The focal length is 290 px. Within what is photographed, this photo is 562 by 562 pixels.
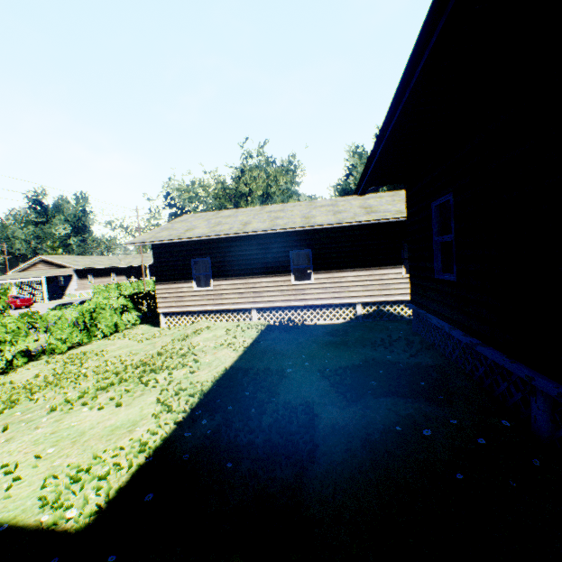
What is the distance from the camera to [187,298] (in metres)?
14.7

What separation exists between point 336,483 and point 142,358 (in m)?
7.04

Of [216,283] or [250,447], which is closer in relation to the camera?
[250,447]

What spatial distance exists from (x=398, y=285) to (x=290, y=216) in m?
6.03

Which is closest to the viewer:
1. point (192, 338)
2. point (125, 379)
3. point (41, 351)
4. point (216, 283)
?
point (125, 379)

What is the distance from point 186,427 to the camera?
416cm

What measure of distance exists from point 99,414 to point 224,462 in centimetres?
271

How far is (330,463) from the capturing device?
10.6 ft

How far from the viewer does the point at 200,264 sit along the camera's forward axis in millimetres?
19904

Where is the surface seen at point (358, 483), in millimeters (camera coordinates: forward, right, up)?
(2899, 774, -2026)

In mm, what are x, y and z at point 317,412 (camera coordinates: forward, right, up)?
(4296, 534, -1951)

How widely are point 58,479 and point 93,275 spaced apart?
165ft

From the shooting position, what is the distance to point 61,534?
257cm

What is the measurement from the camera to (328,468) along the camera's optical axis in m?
3.14

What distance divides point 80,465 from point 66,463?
26 centimetres

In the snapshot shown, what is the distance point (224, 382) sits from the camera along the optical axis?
5.54 metres

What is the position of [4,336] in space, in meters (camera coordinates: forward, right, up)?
(9.61, -9.25, -1.84)

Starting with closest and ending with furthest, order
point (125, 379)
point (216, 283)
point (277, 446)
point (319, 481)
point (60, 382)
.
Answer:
point (319, 481) → point (277, 446) → point (125, 379) → point (60, 382) → point (216, 283)

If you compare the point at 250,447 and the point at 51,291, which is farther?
the point at 51,291

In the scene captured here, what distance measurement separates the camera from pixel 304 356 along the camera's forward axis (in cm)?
672

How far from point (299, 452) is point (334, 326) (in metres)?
6.44

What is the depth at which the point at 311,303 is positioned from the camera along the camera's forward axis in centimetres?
1359

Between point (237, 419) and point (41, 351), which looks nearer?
point (237, 419)
